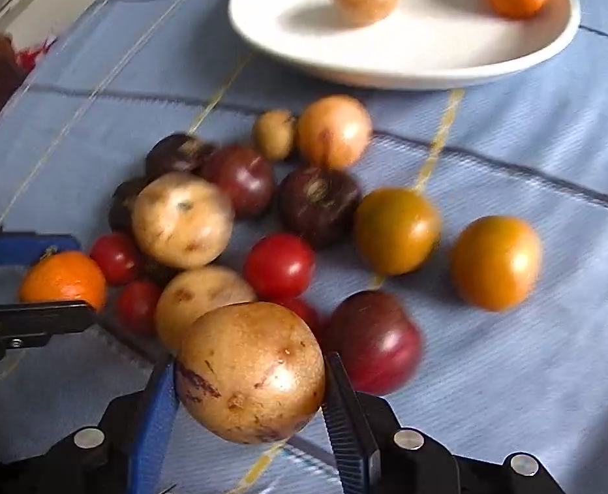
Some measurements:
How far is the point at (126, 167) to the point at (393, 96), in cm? approximately 19 cm
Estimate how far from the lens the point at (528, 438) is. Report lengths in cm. approximately 13 cm
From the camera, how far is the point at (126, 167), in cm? approximately 26 cm
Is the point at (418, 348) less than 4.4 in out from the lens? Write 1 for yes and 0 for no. 0
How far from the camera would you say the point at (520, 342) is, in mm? approximately 151 mm
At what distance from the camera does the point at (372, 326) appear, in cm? approximately 14 cm
